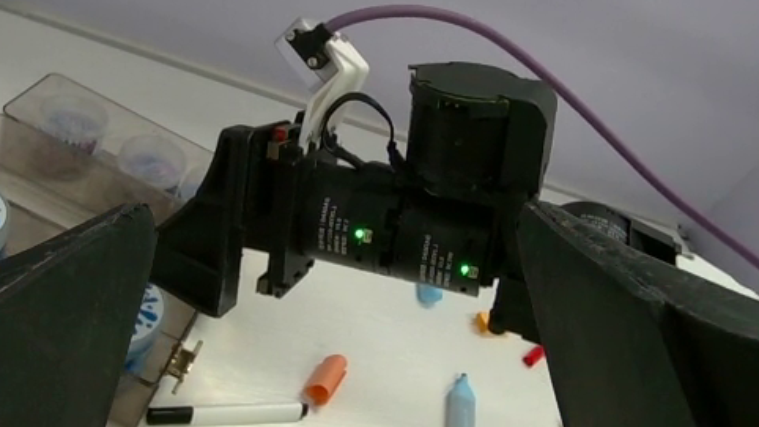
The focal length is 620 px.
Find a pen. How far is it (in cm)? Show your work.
Position in the image: (285, 412)
Edges: (147, 418), (307, 412)
Size in the image = √((307 − 147)² + (418 − 412)²) = 160 px
Physical size ≈ 12.1 cm
Distance from the camera = focal length × physical size ÷ size in the image = 620 × 12.1 ÷ 160 = 46.9 cm
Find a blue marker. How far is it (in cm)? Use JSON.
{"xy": [460, 404], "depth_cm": 55.3}
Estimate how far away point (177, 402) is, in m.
0.450
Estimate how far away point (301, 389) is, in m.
0.502
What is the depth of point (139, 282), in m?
0.142
